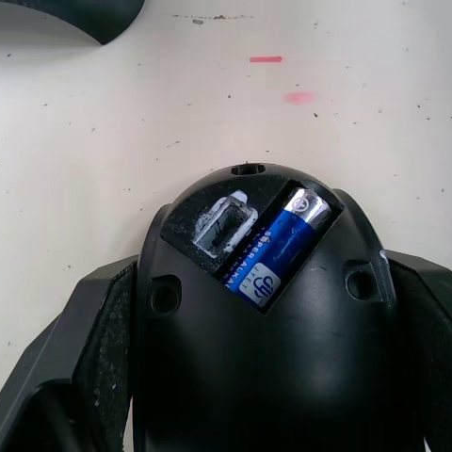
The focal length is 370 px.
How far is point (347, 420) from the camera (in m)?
0.07
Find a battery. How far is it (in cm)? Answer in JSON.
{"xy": [256, 275], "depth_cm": 7.9}
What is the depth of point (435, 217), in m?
0.10
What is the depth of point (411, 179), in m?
0.11
